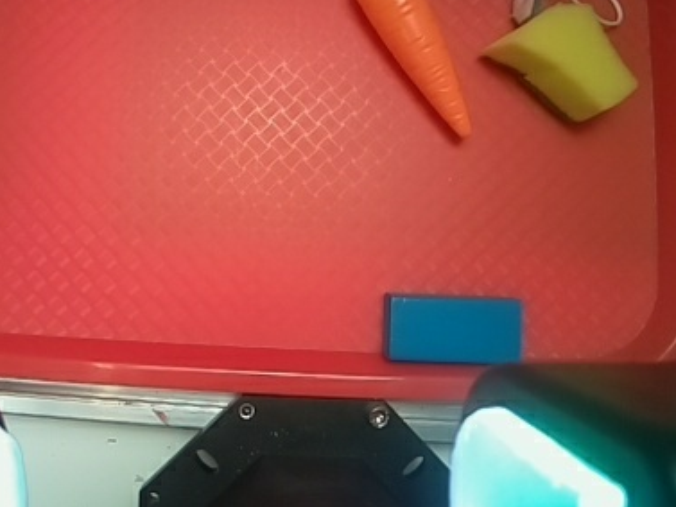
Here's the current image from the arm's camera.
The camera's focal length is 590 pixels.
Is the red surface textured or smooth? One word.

Textured

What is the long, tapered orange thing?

A carrot, possibly a toy

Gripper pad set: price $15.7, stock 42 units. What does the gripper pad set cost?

$15.7

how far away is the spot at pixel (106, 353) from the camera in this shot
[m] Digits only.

0.267

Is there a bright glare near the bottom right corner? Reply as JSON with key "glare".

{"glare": true}

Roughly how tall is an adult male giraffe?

About 5 to 5.5 metres

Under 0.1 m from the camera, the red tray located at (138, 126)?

Nope

